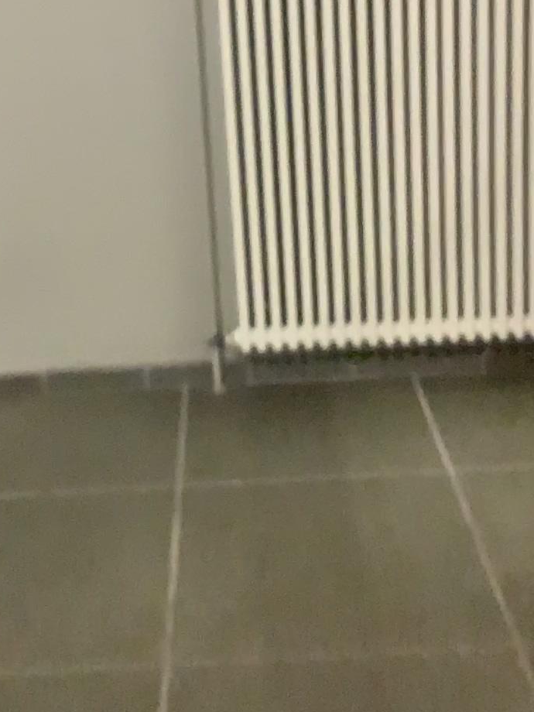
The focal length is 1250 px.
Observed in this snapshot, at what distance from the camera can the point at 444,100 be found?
336 centimetres

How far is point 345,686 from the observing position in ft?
7.79

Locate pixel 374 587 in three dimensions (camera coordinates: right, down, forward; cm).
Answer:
(22, 48, 269)

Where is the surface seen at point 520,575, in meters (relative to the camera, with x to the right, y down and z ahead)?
(0.53, 0.45, 2.70)

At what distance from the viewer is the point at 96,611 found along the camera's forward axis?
2643 millimetres

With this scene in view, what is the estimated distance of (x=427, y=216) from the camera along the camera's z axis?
137 inches

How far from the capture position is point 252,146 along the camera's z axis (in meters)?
3.42

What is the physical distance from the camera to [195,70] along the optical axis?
3.42 metres

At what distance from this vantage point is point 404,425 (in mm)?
3429

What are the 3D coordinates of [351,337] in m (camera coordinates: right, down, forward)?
(0.24, -0.05, 3.64)

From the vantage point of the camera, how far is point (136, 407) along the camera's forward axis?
11.9ft

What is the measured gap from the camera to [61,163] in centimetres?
350
